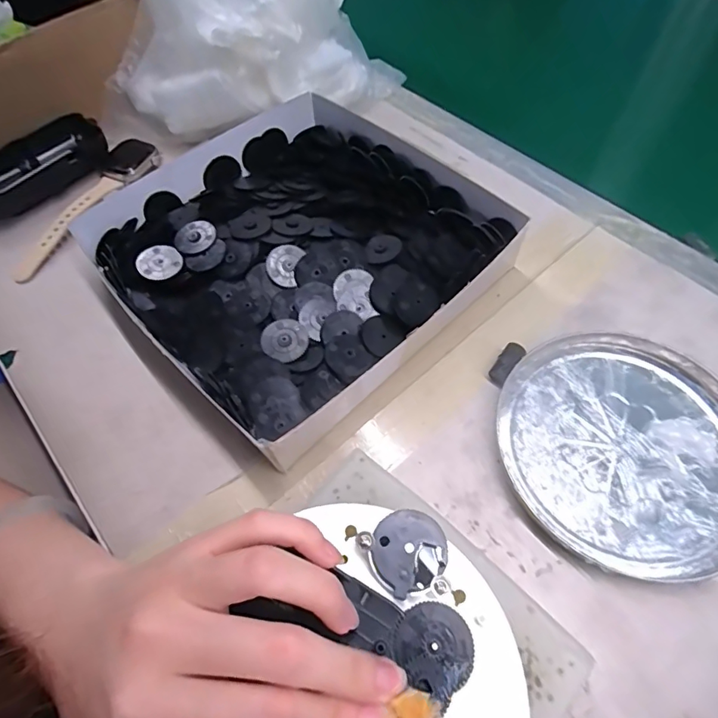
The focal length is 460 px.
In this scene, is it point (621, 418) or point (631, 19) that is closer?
point (621, 418)

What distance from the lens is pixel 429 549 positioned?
17.9cm

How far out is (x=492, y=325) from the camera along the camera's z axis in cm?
28.7

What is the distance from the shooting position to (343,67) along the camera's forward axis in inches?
14.70

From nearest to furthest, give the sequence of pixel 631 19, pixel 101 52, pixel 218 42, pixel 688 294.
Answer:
pixel 688 294
pixel 218 42
pixel 101 52
pixel 631 19

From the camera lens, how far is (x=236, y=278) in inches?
11.13

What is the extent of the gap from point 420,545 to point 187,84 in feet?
1.18

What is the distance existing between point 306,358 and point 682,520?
205 mm

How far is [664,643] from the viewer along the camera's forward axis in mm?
199

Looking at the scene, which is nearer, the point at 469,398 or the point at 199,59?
the point at 469,398

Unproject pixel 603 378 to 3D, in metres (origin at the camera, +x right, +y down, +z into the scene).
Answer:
(0.140, 0.011, 0.265)

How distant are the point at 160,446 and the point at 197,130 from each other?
25.8 cm

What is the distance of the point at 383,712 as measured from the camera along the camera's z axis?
0.472ft

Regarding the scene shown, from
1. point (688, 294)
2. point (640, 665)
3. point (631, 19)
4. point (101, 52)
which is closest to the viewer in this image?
point (640, 665)

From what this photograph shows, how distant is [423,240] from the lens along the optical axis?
11.59 inches

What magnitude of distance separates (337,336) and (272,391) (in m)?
0.05

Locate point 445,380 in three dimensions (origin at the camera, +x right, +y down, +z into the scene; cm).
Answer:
(5.0, 1.3, 26.9)

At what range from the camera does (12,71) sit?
326mm

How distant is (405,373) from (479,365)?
44 millimetres

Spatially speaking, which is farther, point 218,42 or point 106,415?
point 218,42

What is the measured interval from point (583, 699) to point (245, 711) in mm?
147

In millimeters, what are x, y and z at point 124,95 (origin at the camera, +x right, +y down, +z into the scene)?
(-185, -208, 364)

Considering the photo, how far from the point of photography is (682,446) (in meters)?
0.24
